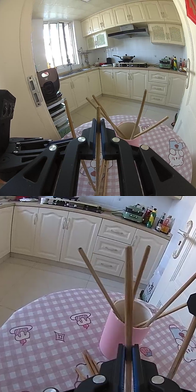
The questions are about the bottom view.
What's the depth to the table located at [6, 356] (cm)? 25.6 cm
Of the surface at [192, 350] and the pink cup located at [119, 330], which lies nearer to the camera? the pink cup located at [119, 330]
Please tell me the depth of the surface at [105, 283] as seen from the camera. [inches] 75.9 in
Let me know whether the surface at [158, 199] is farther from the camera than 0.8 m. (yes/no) yes
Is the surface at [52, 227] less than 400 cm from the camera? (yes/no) yes
